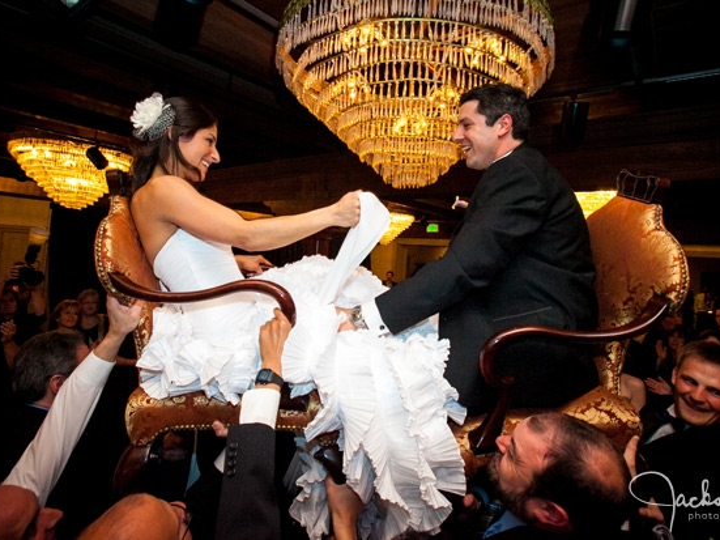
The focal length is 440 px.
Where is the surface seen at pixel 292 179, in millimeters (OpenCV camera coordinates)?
(-1020, -1353, 6604)

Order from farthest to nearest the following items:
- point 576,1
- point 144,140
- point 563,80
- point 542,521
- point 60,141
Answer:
point 60,141 → point 563,80 → point 576,1 → point 144,140 → point 542,521

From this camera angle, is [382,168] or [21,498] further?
[382,168]

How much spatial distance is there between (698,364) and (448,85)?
1698 mm

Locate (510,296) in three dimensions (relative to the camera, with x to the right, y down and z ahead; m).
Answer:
(0.52, 0.09, 1.49)

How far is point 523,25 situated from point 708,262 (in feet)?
39.3

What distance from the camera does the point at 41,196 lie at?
9.62m

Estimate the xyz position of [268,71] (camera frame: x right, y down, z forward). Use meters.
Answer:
(-0.82, -1.77, 3.93)

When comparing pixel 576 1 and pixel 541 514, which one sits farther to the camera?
pixel 576 1

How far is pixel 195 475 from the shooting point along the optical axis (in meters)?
2.33

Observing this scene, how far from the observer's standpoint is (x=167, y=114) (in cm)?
178

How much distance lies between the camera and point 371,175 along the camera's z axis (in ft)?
19.1

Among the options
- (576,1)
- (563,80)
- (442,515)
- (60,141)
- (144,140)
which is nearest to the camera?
(442,515)

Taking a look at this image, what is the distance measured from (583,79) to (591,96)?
0.27 metres

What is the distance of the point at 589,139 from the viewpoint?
4613 millimetres

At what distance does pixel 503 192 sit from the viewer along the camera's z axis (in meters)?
1.45

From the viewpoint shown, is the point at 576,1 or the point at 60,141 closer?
the point at 576,1

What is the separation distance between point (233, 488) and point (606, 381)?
150 cm

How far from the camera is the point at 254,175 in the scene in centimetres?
710

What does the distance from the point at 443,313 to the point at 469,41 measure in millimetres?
1305

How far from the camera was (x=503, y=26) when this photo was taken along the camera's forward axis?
193 cm

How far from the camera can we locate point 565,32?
124 inches

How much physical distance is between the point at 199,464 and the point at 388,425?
181 centimetres
